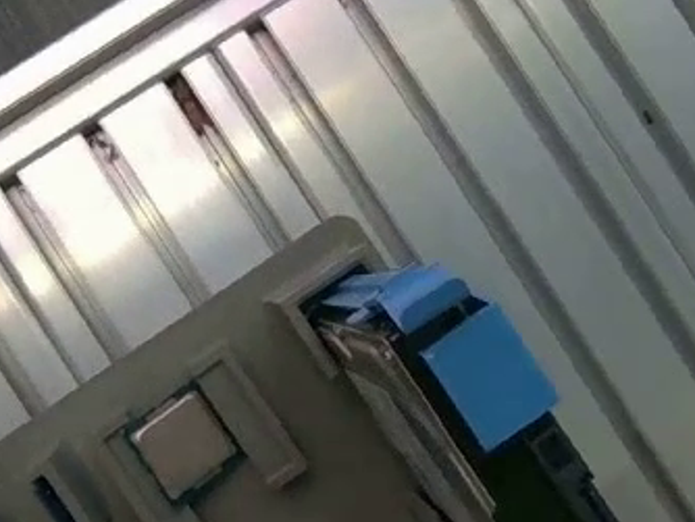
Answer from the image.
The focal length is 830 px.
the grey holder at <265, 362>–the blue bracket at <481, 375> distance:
15.4 centimeters
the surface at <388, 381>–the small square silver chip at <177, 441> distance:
13.1 centimeters
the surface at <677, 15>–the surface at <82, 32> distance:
25.0 centimeters
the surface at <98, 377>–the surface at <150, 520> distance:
5.9 centimeters
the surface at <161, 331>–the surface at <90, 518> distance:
7.6 centimeters
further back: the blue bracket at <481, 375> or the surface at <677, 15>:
The surface at <677, 15>
